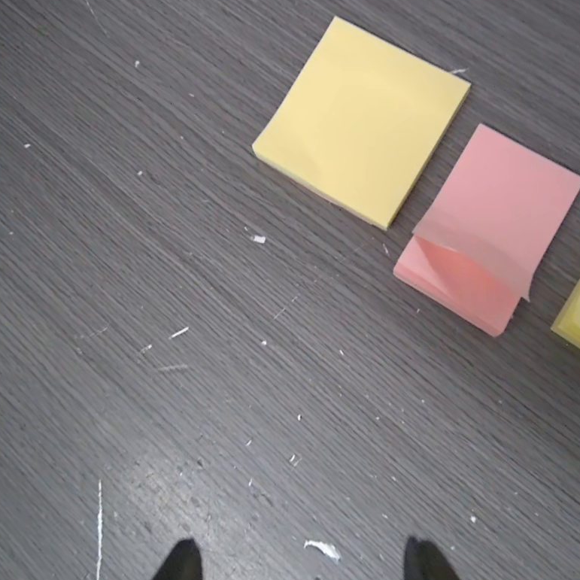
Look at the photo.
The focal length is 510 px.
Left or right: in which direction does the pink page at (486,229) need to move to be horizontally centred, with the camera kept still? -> left
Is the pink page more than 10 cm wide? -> no
